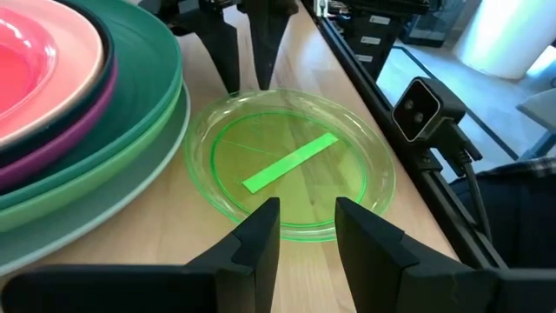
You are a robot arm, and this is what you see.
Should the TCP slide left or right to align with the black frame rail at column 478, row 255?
right
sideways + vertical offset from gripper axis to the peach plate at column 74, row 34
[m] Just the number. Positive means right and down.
(-0.139, -0.069)
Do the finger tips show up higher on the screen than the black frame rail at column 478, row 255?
yes
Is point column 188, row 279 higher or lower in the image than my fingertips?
lower
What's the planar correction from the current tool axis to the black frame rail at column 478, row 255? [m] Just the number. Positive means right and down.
(0.120, 0.066)
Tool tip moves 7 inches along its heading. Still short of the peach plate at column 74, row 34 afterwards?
no
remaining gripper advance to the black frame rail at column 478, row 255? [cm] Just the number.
5.5
